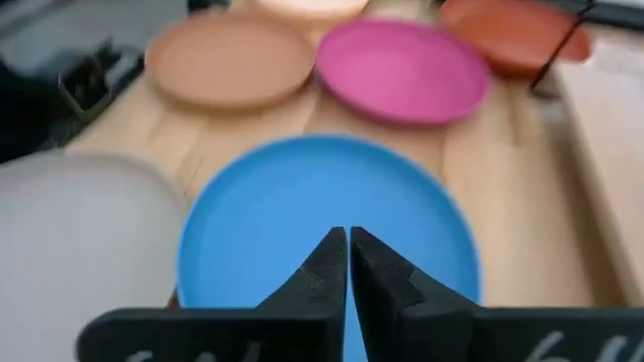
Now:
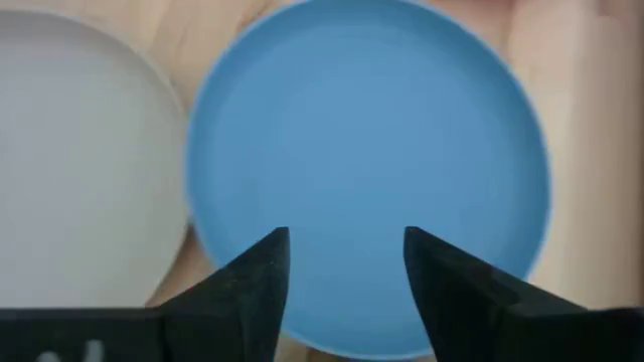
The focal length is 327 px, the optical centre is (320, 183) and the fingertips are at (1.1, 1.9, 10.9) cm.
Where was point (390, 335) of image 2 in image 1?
out of view
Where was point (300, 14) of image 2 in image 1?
[277, 149]
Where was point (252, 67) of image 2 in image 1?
[239, 182]
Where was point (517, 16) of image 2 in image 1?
[448, 150]
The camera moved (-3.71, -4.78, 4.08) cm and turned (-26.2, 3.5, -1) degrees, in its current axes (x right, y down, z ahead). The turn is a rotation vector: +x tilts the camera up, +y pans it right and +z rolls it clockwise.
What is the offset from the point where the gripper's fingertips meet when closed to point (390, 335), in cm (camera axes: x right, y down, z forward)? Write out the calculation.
Same point in image 1: out of view, so can't triangulate
Estimated depth ~ 17.3 cm
Right of the camera = (x - centre x) * depth / focal length = (390 - 320) * 17.3 / 327 = 3.7 cm
Down from the camera = (y - centre y) * depth / focal length = (335 - 183) * 17.3 / 327 = 8.0 cm
From the fingertips = (right, down, depth) - fingertips = (3.7, 8.0, 17.3) - (1.1, 1.9, 10.9) = (2.6, 6.1, 6.4) cm
Between the fingers? no
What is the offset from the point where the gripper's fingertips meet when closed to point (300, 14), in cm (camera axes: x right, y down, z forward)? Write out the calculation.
Same point in image 1: (277, 149)
Lens distortion: small
With the camera's turn undone = (277, 149) rotated by (26.2, -3.5, 1) degrees = (249, -25)
Parallax in x = 249 - 300 = -51 px
Pixels from centre = 249 - 320 = -71 px
Depth = (focal length * move right - pixels from centre * move ahead) / parallax = (327 * (-3.71) - (-71) * 4.08) / (-51) = (-1213.17 - (-289.68)) / (-51) = -923.49 / (-51) = 18.1 cm
Right of the camera = (x - centre x) * depth / focal length = (300 - 320) * 18.1 / 327 = -1.1 cm
Down from the camera = (y - centre y) * depth / focal length = (14 - 183) * 18.1 / 327 = -9.4 cm
From the fingertips = (right, down, depth) - fingertips = (-1.1, -9.4, 18.1) - (1.1, 1.9, 10.9) = (-2.2, -11.3, 7.2) cm
Between the fingers? no
